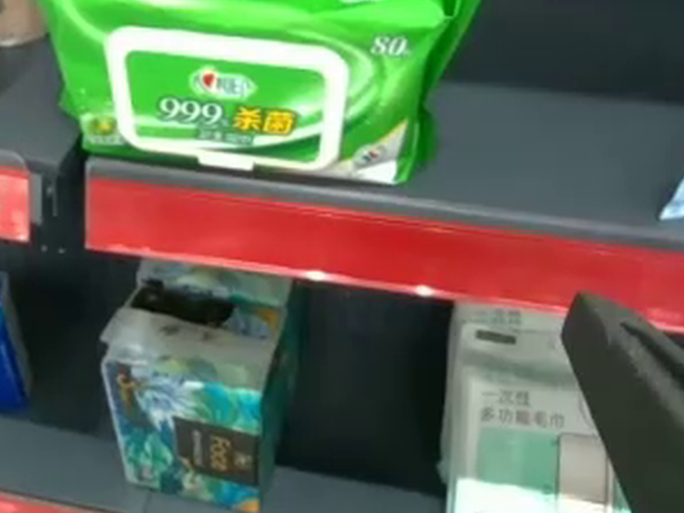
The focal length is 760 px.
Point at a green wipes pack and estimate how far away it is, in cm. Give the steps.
Pixel: (256, 56)
Endpoints: (54, 42), (442, 66)
Size in pixels = sqrt((442 - 54)^2 + (66 - 42)^2) = 389 px
Real size ≈ 18.7 cm
Depth = focal length * real size / size in pixels = 760 * 18.7 / 389 = 36.5 cm
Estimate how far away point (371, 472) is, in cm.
74.8
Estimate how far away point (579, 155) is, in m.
0.430
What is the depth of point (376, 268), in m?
0.406
